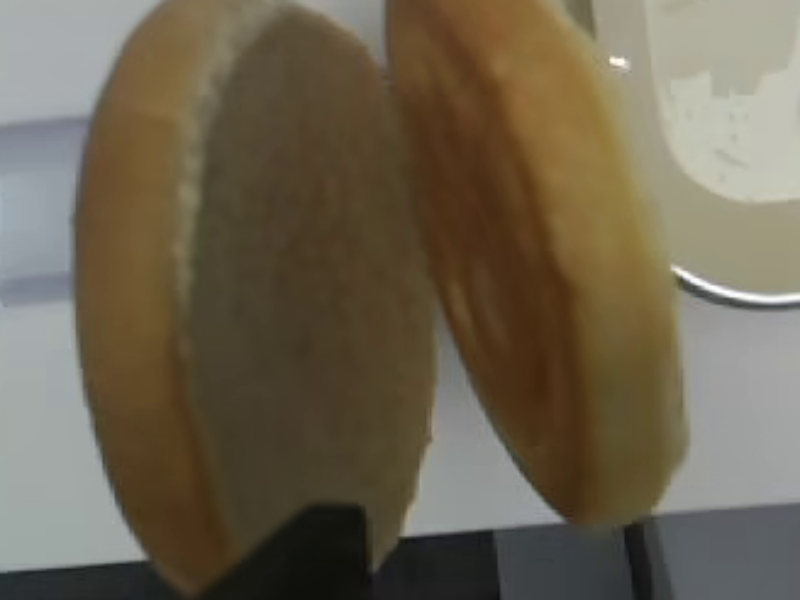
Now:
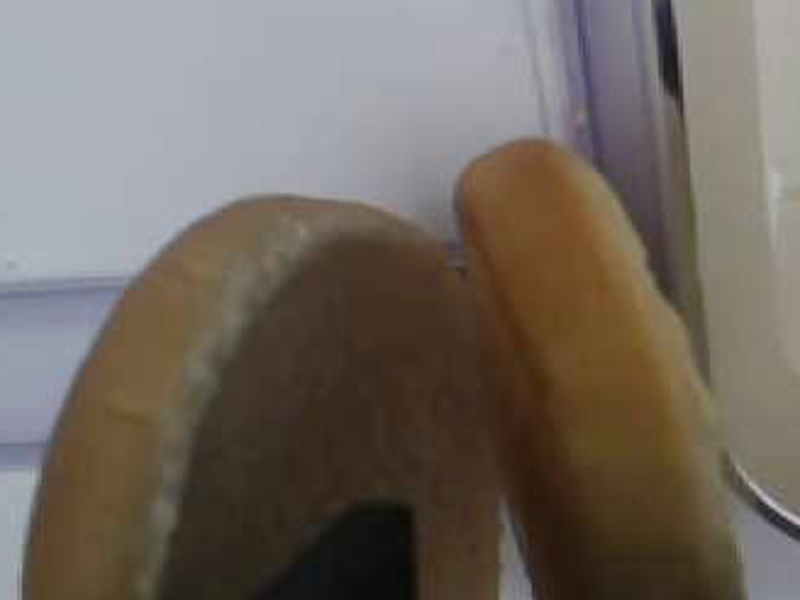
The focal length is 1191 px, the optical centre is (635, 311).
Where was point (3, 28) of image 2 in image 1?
out of view
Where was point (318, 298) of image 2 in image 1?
[284, 60]
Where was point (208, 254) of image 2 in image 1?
[196, 7]
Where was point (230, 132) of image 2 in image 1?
out of view
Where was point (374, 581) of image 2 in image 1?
on the gripper
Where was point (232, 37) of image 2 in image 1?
out of view
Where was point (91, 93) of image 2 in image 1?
out of view
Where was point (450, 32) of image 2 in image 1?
out of view
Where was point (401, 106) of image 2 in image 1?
out of view
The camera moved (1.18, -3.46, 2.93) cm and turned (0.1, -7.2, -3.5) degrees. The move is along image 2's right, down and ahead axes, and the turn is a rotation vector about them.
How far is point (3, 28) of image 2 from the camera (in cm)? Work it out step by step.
Same point in image 1: out of view, so can't triangulate
Estimated depth ≈ 18.3 cm
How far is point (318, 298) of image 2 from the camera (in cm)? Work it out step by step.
Same point in image 1: (284, 60)
Lens distortion: small
Without the rotation = (284, 60) rotated by (-0.1, 7.2, 3.5) degrees = (457, 53)
Parallax in y = 53 − 298 = -245 px
Pixels from centre = 53 − 311 = -258 px
Depth = (focal length × move down − pixels from centre × move ahead) / parallax = (1191 × (-3.46) − (-258) × 2.93) / (-245) = (-4120.86 − (-755.94)) / (-245) = -3364.92 / (-245) = 13.7 cm
